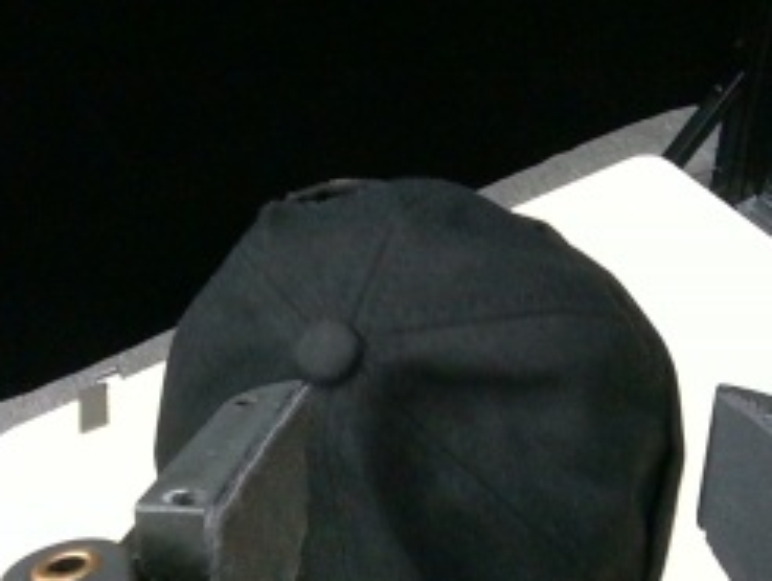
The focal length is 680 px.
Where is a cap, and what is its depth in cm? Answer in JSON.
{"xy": [466, 472], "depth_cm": 17.5}
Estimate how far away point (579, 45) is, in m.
1.262
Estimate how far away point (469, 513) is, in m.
0.175
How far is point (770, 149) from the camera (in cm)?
146.9
